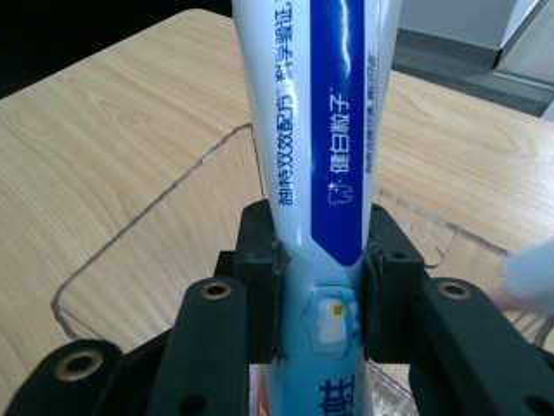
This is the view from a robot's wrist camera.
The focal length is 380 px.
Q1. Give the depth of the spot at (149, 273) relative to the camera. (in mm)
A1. about 241mm

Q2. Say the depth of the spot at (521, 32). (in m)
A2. about 1.451m

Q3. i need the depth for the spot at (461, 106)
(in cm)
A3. about 31.6cm

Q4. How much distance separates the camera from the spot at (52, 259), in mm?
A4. about 257mm

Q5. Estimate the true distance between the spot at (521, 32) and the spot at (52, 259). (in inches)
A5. about 70.1in

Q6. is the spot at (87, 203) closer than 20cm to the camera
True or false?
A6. false

